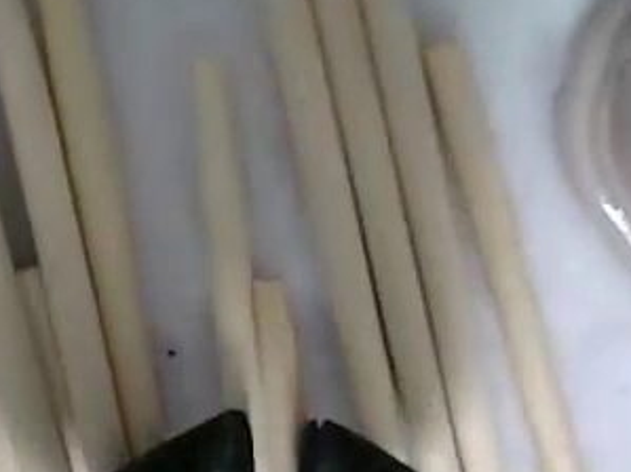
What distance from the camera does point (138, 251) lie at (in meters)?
0.132

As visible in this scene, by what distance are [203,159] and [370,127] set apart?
2.3 centimetres

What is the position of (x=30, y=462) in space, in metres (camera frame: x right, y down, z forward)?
(-0.040, 0.032, 0.132)

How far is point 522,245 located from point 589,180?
13 millimetres

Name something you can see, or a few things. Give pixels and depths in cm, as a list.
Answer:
- single chopstick (273, 382): 13.5 cm

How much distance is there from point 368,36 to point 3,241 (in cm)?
5.5

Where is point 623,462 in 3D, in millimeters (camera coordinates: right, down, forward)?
(47, 35, 144)

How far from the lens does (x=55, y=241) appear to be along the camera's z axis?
0.414ft

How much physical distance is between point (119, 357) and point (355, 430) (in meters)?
0.036

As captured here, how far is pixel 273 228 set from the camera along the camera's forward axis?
0.133 m

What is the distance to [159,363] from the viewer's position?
13.5cm

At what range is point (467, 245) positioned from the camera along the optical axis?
0.136 metres

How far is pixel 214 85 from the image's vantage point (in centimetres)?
12.7

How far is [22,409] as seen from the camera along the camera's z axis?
0.428 feet

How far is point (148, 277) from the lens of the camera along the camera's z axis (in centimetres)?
13.3
